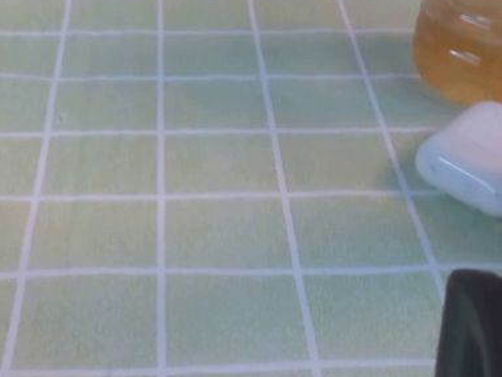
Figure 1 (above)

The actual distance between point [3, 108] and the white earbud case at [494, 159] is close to 20.3 centimetres.
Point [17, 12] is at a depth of 39.8 centimetres.
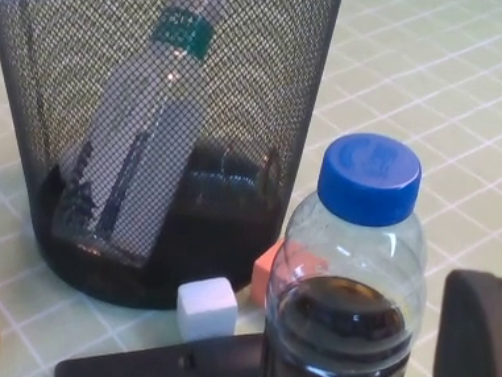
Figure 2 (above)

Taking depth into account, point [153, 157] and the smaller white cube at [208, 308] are 10.6 centimetres apart.
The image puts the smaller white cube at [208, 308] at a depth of 48.8 centimetres.
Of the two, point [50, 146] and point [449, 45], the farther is point [449, 45].
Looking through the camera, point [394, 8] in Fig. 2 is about 87.5 centimetres away.
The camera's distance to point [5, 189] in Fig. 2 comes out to 60.9 centimetres.
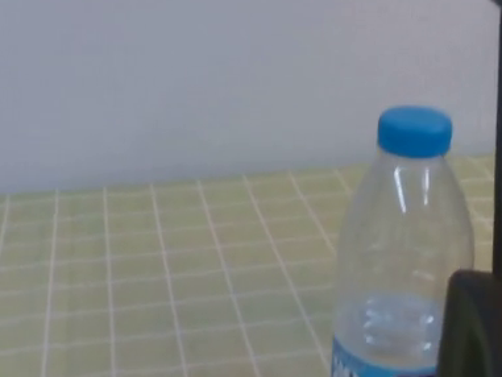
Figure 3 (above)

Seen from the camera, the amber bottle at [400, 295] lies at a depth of 37.5 centimetres.
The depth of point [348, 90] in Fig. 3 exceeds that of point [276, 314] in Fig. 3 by 19.5 centimetres.
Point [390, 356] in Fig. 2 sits 36.4 centimetres from the camera.
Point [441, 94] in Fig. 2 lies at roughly 74.5 centimetres from the camera.
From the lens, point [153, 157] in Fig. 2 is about 44.1 centimetres away.
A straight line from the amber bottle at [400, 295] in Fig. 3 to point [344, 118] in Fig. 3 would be 45.2 centimetres long.
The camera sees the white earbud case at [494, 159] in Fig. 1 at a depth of 30.5 centimetres.
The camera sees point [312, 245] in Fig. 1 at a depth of 29.3 centimetres.
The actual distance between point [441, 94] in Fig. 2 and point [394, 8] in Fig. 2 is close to 17.1 centimetres.
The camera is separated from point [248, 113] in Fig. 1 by 34.9 centimetres.
